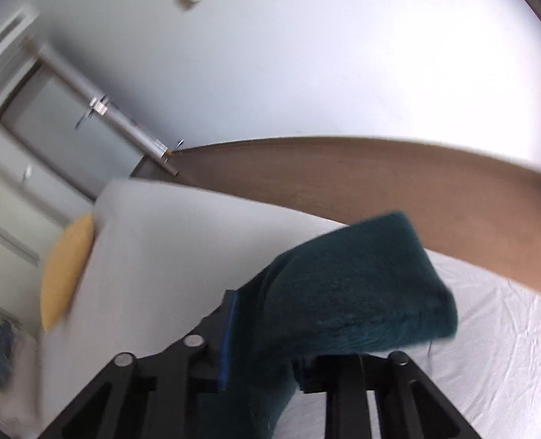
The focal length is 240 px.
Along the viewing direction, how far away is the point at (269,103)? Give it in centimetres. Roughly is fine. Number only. 118
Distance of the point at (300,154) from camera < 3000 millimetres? Yes.
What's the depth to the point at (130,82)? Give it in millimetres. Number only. 1367
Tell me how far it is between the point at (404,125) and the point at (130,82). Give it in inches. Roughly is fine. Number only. 73
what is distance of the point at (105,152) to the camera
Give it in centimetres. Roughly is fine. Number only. 238
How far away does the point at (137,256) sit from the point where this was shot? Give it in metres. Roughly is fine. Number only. 0.34
